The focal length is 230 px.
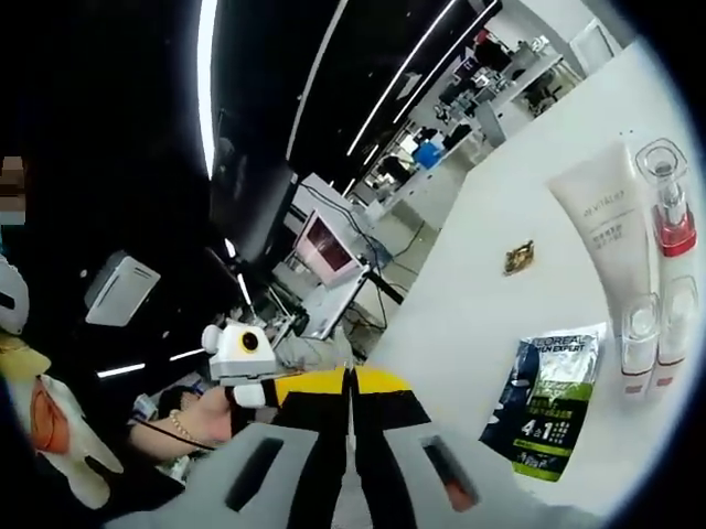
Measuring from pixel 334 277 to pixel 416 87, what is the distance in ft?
18.860

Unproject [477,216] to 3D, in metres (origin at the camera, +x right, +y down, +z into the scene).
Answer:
(0.371, -0.142, 0.599)

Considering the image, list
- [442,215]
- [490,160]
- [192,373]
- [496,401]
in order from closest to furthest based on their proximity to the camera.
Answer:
[496,401], [490,160], [442,215], [192,373]

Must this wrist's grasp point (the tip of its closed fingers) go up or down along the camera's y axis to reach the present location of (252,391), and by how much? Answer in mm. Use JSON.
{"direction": "down", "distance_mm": 57}

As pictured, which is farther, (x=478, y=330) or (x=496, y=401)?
(x=478, y=330)

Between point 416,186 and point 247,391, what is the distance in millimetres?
2921

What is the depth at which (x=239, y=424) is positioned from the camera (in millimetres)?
208

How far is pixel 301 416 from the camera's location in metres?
0.065

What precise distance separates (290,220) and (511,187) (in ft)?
15.954

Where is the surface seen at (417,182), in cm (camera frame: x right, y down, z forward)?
(86.0, -105.3, 275.4)

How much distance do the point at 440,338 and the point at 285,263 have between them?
5.259 metres

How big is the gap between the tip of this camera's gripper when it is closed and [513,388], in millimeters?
197

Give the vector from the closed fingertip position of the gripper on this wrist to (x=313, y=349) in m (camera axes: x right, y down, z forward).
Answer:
(-0.288, 0.597, 1.565)

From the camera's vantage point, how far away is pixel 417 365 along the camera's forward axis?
381 mm

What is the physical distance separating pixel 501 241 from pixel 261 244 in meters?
0.775

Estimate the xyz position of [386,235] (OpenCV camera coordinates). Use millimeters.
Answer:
(591, -480, 3713)

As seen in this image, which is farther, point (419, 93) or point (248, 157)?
point (419, 93)

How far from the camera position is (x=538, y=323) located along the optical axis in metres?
0.214

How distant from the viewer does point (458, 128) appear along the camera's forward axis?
1.982 meters

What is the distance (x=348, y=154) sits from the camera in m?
5.155

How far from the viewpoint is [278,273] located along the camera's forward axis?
5.364 metres

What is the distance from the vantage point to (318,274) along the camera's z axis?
0.977 meters

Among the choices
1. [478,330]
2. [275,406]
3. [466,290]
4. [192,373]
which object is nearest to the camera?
[275,406]

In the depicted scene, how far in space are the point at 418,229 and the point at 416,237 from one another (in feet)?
0.528

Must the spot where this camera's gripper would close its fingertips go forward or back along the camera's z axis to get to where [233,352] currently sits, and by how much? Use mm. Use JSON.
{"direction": "forward", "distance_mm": 95}

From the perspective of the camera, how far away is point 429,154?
2.451 m

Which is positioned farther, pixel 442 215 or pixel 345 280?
pixel 442 215
